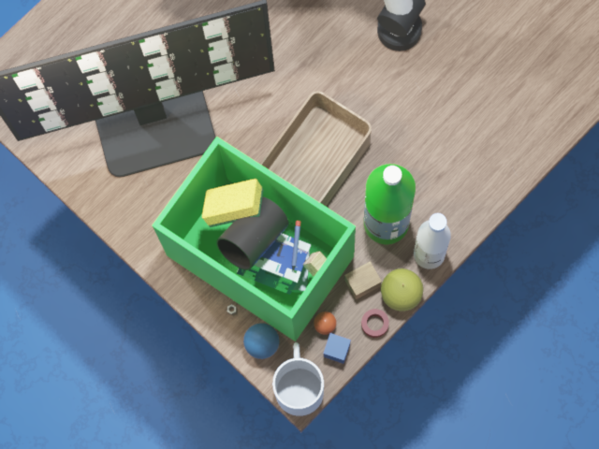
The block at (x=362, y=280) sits 262 cm from the camera.
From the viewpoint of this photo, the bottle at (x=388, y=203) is 244 cm away.
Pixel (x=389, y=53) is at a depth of 278 cm.
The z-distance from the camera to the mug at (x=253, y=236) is 247 cm.
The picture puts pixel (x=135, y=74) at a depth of 247 cm.
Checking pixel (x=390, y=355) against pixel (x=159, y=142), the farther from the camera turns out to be pixel (x=390, y=355).
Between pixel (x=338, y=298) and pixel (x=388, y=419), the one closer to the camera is pixel (x=338, y=298).
